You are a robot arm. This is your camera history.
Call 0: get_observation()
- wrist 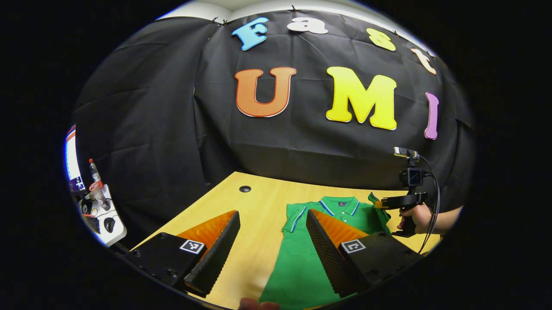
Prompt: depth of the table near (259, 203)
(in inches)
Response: 18.9

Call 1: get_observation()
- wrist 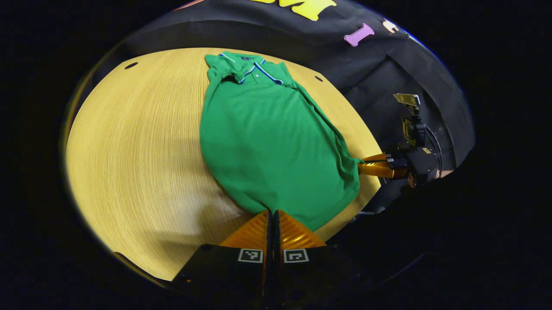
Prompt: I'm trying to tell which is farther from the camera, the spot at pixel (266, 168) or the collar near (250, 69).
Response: collar near (250, 69)

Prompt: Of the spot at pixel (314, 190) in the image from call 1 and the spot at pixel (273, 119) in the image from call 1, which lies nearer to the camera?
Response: spot at pixel (314, 190) in the image from call 1

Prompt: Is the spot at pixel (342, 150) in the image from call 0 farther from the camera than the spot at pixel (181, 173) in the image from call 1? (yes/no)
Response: yes

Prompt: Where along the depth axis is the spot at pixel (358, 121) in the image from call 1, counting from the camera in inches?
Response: 19.5

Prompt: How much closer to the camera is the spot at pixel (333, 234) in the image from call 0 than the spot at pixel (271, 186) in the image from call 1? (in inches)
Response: 3.2

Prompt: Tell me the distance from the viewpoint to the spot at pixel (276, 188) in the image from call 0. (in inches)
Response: 23.2

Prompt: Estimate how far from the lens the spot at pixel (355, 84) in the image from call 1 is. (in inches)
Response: 31.2

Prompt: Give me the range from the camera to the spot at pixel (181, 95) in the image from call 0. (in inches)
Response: 19.6

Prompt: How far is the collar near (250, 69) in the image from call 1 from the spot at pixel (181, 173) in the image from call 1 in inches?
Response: 12.8

